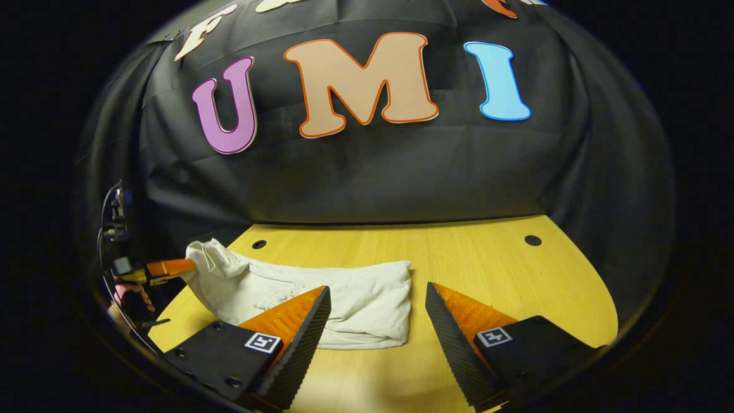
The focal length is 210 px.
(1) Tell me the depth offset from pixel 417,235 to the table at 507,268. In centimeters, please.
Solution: -20.7 cm.
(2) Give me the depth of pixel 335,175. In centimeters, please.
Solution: 58.8 cm.
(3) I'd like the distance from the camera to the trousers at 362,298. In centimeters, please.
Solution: 35.1 cm.
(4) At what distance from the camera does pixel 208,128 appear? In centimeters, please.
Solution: 45.8 cm.
